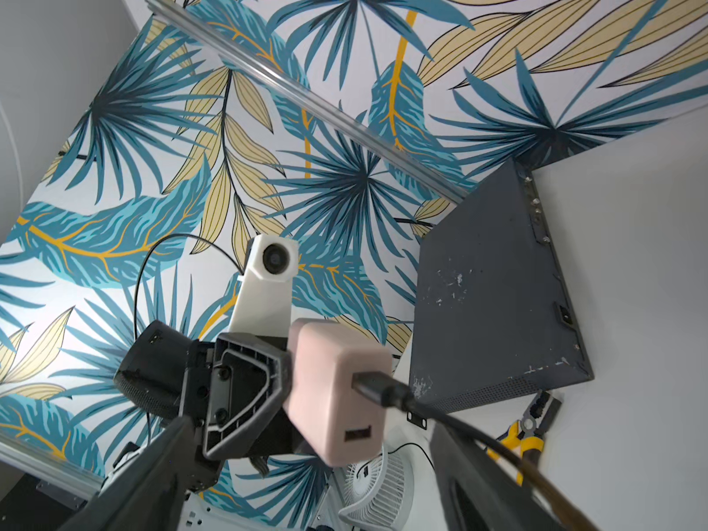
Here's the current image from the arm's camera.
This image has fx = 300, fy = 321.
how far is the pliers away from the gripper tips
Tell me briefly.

Straight-line range from the fingertips to the pliers: 409 mm.

